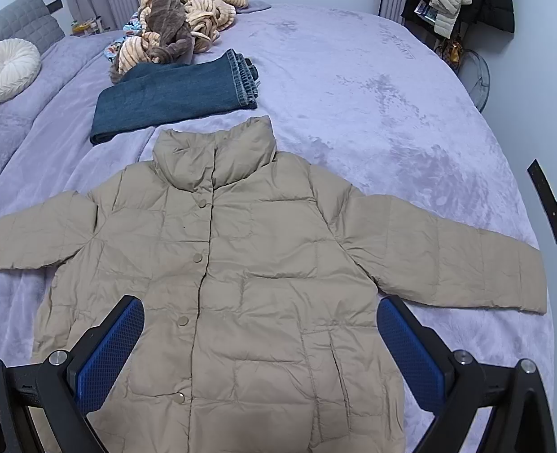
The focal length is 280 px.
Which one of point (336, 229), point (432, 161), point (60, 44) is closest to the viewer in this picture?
point (336, 229)

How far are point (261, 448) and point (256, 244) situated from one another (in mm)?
291

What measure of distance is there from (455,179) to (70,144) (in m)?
0.926

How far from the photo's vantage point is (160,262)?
40.4 centimetres

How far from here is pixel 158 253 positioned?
412 millimetres

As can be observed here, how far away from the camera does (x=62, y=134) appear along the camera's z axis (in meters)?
0.567

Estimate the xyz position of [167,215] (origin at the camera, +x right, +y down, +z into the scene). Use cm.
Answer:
(-19.1, -1.8, 45.1)

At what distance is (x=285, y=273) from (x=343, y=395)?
0.188 meters

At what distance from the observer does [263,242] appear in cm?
41.8

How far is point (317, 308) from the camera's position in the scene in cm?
35.7

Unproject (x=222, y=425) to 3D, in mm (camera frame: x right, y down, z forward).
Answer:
(-63, 244, 271)

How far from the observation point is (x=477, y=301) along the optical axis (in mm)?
363

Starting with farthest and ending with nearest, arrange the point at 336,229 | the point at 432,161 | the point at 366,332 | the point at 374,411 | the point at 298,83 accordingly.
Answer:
the point at 298,83 → the point at 432,161 → the point at 336,229 → the point at 366,332 → the point at 374,411

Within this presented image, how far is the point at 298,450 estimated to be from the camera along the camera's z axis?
25.8 centimetres

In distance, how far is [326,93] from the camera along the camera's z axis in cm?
66.1

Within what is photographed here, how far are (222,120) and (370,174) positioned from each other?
346 mm

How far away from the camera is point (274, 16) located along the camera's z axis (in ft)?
3.146

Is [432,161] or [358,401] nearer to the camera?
[358,401]

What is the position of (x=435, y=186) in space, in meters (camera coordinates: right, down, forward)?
(0.322, -0.079, 0.498)

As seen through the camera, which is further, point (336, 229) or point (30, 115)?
point (30, 115)

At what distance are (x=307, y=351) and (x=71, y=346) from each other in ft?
1.174

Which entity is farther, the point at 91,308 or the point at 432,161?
the point at 432,161

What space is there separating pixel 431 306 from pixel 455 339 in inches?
2.81
